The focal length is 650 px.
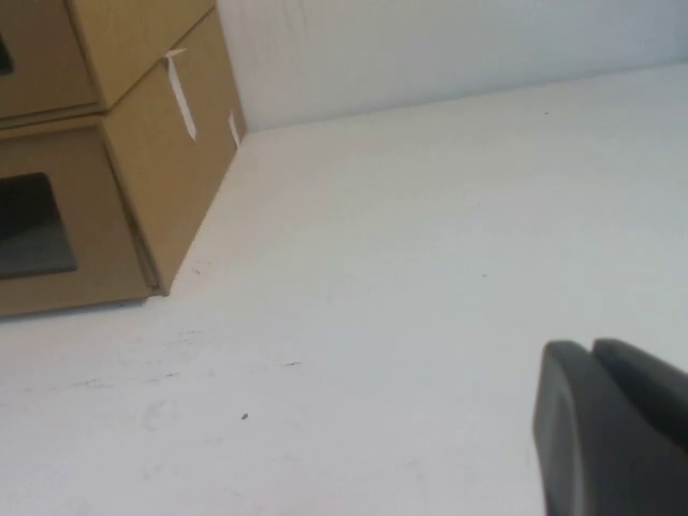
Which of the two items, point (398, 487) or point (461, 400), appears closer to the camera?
point (398, 487)

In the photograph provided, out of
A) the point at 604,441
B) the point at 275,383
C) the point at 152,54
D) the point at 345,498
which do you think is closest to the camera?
the point at 604,441

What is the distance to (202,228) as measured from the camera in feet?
1.84

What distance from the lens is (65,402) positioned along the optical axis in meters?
0.39

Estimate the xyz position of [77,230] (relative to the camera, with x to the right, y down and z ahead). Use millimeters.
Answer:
(-173, -23, 440)

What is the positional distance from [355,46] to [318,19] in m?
0.05

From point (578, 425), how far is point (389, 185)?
49.3 centimetres

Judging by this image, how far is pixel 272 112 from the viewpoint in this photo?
0.74 metres

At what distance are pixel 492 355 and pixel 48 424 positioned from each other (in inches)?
10.03

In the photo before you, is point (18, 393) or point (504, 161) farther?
point (504, 161)

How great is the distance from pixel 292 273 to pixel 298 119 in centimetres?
32.5

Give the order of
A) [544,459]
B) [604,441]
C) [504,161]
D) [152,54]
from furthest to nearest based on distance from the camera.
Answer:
[504,161]
[152,54]
[544,459]
[604,441]

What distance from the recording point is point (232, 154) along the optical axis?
686 millimetres

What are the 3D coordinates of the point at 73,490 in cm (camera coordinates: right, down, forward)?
(-13.1, 11.3, 32.8)

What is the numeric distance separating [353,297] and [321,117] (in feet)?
1.20

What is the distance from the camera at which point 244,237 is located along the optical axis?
0.53 m

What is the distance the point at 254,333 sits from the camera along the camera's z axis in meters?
0.42

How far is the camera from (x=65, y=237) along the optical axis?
1.453 ft

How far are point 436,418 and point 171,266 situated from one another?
9.70 inches

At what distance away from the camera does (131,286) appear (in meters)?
0.46

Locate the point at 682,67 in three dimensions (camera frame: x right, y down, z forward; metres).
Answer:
(0.371, -0.213, 0.701)

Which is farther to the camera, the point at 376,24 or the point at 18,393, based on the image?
the point at 376,24

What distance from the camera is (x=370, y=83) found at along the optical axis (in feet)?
2.37
